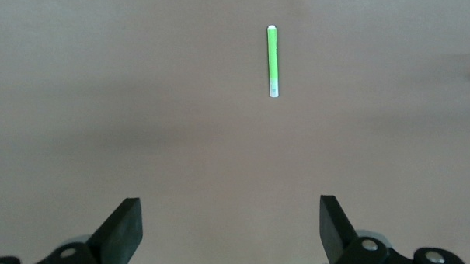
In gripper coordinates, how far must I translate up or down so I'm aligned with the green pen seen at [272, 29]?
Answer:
up: 133mm
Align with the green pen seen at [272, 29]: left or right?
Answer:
right
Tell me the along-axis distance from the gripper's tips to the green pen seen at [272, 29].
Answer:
392mm
